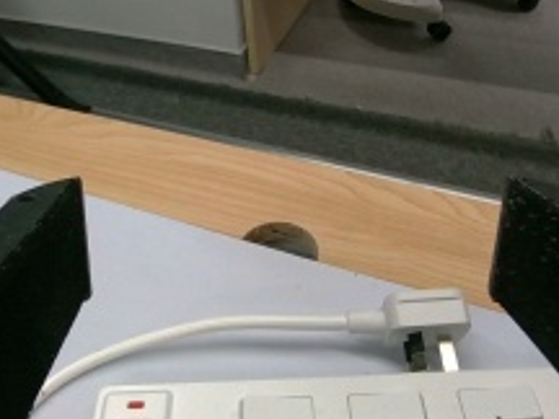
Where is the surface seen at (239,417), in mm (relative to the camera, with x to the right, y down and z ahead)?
(-17, 84, 233)

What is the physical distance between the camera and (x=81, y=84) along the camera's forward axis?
5.358 feet

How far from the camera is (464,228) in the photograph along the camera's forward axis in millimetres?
361

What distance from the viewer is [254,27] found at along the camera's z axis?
151.8 centimetres

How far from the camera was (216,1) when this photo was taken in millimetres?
1465

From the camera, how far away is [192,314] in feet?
0.979

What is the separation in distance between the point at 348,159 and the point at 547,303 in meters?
1.267

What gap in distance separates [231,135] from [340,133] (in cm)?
27.5

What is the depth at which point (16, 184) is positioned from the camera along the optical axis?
373 millimetres

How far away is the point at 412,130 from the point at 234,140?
0.444 metres

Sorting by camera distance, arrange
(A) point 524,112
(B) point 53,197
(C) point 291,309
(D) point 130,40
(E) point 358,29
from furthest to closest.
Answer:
(E) point 358,29 > (D) point 130,40 > (A) point 524,112 > (C) point 291,309 > (B) point 53,197

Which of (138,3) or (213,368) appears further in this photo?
(138,3)

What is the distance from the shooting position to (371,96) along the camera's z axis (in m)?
1.512

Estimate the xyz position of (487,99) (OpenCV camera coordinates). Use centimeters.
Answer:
(53.9, -28.8, 148.2)

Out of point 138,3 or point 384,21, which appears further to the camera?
point 384,21

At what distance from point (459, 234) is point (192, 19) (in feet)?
4.413

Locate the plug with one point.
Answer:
[420,322]

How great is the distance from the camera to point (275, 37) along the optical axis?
1.667 m
